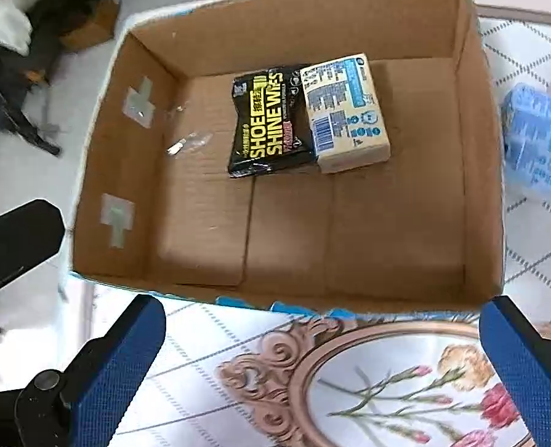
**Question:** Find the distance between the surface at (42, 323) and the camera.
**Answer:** 1402 mm, roughly.

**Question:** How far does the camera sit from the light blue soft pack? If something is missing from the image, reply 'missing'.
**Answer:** About 260 mm.

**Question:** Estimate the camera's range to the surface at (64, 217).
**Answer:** It's 1438 mm away.

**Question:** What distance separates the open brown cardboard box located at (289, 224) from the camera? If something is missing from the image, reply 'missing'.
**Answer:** 349 mm.

